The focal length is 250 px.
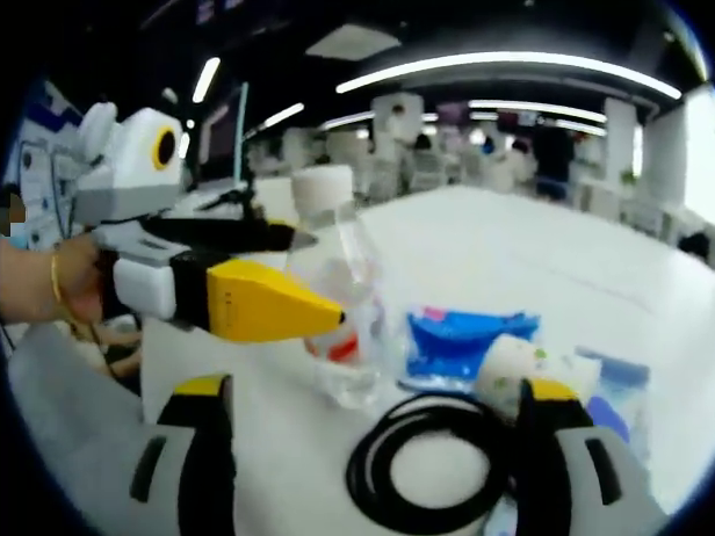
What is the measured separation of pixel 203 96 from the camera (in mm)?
2805

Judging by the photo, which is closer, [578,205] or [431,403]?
[431,403]

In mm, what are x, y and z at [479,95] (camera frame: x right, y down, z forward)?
(2022, -2959, 3053)

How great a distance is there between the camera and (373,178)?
2.984 metres

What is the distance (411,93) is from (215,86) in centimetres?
341.5

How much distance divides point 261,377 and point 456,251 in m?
0.368

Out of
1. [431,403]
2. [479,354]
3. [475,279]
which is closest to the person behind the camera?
[431,403]

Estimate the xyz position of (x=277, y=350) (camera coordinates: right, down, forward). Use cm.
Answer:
(-8.7, 8.9, 24.8)

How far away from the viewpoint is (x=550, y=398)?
0.063 meters

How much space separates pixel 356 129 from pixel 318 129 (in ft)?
2.539

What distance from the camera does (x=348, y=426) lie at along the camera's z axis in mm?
164

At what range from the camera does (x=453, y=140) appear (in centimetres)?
295.3

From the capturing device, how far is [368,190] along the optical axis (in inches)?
116.46

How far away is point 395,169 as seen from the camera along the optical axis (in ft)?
10.336

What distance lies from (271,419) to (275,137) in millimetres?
5275

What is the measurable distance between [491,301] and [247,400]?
0.299 metres

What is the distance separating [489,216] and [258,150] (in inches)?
199.36

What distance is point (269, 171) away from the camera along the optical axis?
15.008 feet

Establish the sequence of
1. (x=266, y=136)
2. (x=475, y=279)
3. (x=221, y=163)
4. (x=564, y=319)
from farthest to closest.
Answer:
(x=266, y=136), (x=221, y=163), (x=475, y=279), (x=564, y=319)

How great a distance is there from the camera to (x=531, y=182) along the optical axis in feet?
6.685

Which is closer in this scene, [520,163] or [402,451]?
[402,451]

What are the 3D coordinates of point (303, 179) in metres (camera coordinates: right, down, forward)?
(-0.027, -0.043, 0.113)

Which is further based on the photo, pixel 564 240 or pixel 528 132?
pixel 528 132
